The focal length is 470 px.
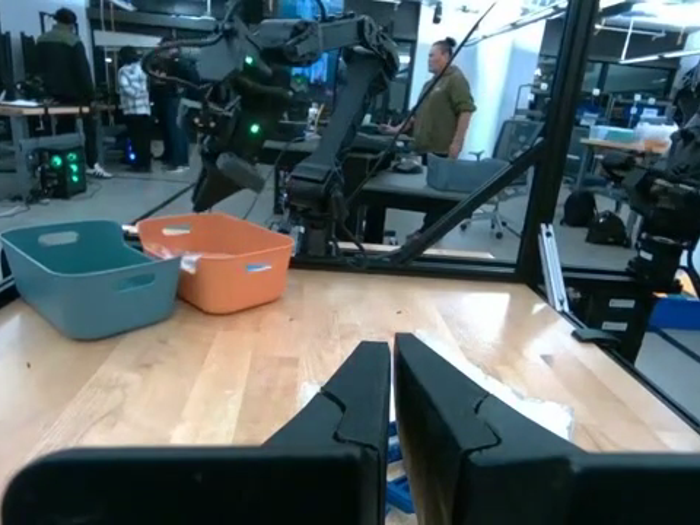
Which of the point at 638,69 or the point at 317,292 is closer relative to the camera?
the point at 317,292

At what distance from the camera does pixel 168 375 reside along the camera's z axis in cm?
44.0

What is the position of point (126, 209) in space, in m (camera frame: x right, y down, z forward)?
(-1.664, -0.395, 3.484)

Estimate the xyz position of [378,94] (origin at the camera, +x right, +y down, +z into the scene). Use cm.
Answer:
(4.7, -27.9, 78.5)

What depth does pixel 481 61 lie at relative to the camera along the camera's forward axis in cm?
376.3

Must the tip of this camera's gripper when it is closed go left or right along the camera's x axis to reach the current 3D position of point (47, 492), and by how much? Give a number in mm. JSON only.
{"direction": "left", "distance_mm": 33}

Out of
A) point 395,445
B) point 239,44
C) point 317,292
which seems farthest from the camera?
point 317,292

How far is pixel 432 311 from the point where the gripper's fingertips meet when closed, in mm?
560

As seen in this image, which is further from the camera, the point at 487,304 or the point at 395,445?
the point at 487,304

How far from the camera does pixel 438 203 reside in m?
1.220

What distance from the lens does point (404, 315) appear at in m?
0.631

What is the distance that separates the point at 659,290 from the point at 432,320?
1.550 feet

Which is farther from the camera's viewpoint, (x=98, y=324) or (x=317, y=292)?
(x=317, y=292)

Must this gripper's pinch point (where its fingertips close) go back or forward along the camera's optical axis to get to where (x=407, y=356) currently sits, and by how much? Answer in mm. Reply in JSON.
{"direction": "back", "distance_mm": 18}

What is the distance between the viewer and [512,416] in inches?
2.64

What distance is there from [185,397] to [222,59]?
0.360 m

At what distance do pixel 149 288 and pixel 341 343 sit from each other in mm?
221

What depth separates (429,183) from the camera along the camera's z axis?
1.304 meters

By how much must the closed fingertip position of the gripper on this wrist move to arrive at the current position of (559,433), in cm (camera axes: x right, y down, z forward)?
(16.8, 12.5, 28.7)

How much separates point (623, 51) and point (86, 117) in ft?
14.901

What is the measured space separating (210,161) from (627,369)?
1.810 ft

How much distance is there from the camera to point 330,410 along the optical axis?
0.225 feet

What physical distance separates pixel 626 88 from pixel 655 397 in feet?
14.611

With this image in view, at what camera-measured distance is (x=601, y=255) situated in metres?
3.348

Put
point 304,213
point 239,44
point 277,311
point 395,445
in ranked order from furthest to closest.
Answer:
1. point 304,213
2. point 277,311
3. point 239,44
4. point 395,445

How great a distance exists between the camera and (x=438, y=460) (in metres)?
0.071

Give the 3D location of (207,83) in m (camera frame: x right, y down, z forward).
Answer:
(-0.164, -0.206, 0.543)
